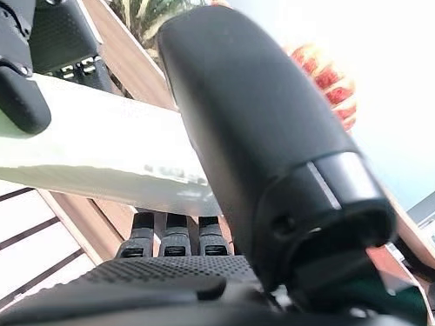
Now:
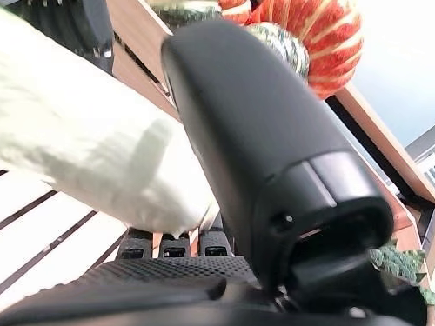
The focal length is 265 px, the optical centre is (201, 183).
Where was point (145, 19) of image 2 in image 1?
[145, 66]
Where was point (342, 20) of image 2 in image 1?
[337, 84]
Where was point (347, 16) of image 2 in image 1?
[341, 81]
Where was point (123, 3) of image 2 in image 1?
[127, 52]
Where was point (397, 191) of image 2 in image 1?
[401, 257]
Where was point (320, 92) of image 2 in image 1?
hidden
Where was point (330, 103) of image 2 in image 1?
hidden
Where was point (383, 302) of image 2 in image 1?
on the gripper
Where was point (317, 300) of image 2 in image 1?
on the gripper
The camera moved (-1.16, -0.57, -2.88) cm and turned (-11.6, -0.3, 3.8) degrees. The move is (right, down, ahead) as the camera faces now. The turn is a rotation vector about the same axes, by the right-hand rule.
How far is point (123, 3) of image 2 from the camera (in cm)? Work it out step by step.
Same point in image 1: (127, 52)
Lens distortion: small
With the camera's turn undone = (127, 52) rotated by (11.6, 0.3, -3.8) degrees = (107, -17)
Parallax in y = -17 - 3 = -20 px
Pixels from centre = -17 - 183 = -200 px
Depth = (focal length * move down - pixels from centre * move ahead) / parallax = (265 * (-0.57) - (-200) * (-2.88)) / (-20) = (-151.05 - 576) / (-20) = -727.05 / (-20) = 36.4 cm
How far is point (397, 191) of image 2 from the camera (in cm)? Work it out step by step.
Same point in image 1: (401, 257)
Lens distortion: small
With the camera's turn undone = (401, 257) rotated by (11.6, 0.3, -3.8) degrees = (400, 189)
Parallax in x = 400 - 397 = 3 px, too small to triangulate
Estimated depth ~ 78.8 cm
